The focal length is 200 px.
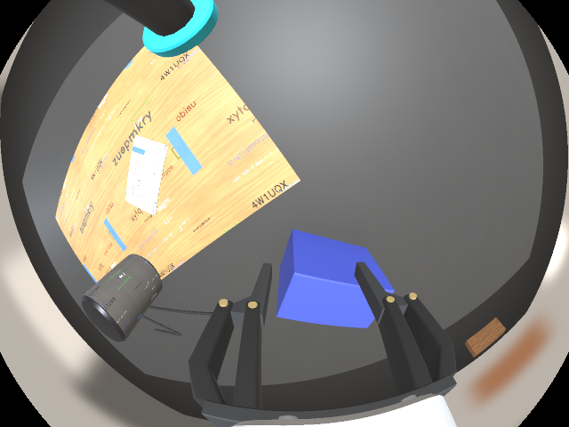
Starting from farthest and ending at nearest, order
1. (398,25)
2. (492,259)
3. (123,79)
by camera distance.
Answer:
(492,259), (123,79), (398,25)

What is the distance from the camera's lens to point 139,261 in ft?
0.691

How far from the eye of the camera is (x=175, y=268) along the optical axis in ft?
0.746

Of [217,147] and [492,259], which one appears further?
[492,259]

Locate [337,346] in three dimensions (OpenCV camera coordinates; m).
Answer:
(0.091, 0.229, 0.277)

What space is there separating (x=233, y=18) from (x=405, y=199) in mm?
277

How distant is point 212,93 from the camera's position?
16.0 cm

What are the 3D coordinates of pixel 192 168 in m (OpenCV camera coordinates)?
(-0.095, -0.046, 0.185)

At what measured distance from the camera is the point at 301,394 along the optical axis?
5.022 ft

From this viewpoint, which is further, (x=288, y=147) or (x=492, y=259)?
(x=492, y=259)

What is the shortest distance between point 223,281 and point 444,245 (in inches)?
12.11

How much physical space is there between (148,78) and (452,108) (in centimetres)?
36.0

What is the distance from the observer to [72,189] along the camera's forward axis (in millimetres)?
193

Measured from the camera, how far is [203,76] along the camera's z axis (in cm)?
15.3

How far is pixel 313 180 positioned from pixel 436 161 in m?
0.152

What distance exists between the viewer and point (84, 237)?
22.2cm

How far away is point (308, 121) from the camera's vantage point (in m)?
0.170
